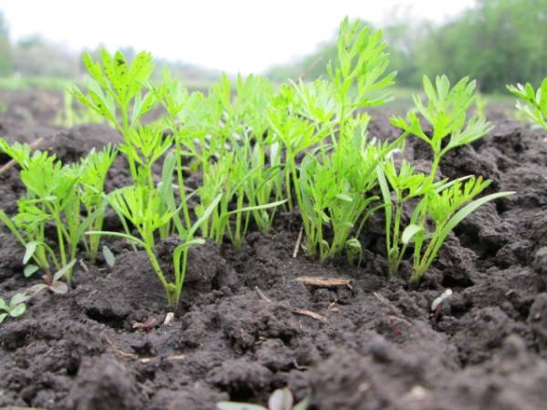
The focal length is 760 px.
range delta pixel 276,261 minus pixel 254,337 ... 50 millimeters
depth of the young plant sprout at 425,187 ... 258 millimeters
the wide green leaf blade at 464,216 → the young plant sprout at 425,187 length ... 18 millimeters
nearest pick (the wide green leaf blade at 464,216, pixel 370,232) ... the wide green leaf blade at 464,216
